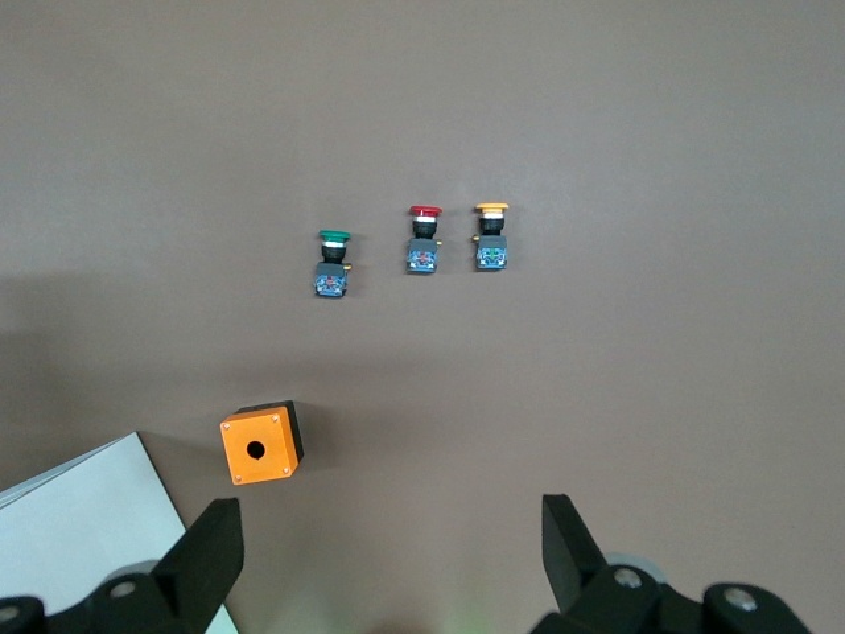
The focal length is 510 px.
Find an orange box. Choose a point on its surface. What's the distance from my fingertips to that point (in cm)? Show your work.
Where the fingertips would meet: pixel (392, 505), depth ≈ 16.4 cm
Orange box: pixel (262, 443), depth ≈ 60.1 cm
Ahead = object depth - fingertip depth = 60.1 - 16.4 = 43.7 cm
Right of the fingertips ≈ -18.2 cm
Down from the fingertips ≈ 8.6 cm
Straight-line distance = √(ahead² + right² + down²) = √(43.7² + (-18.2)² + 8.6²) = 48.1 cm
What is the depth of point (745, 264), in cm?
63.3
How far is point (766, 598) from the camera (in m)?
0.094
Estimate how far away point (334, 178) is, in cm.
62.7
